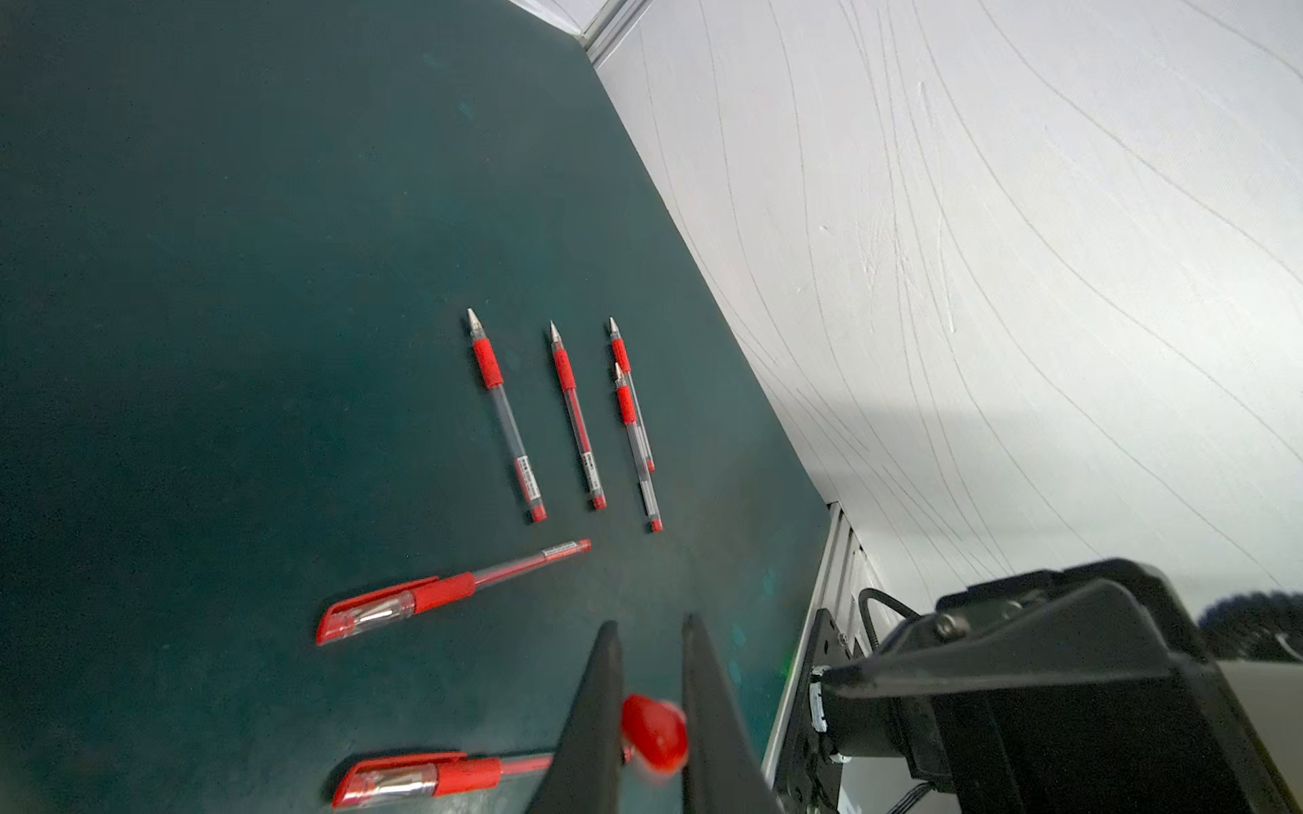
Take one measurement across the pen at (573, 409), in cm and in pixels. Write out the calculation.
Physical size ≈ 13.5 cm
Opposite edges: (551, 323), (600, 509)
Size in pixels = √((600 - 551)² + (509 - 323)²) = 192 px
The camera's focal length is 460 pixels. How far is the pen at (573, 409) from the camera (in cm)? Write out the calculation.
Depth = focal length × physical size / size in pixels = 460 × 13.5 / 192 = 32.3 cm
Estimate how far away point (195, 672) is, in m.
0.154
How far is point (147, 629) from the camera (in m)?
0.150
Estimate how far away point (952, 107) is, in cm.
49.8
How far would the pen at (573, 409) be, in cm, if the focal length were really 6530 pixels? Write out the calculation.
Depth = focal length × physical size / size in pixels = 6530 × 13.5 / 192 = 459.1 cm
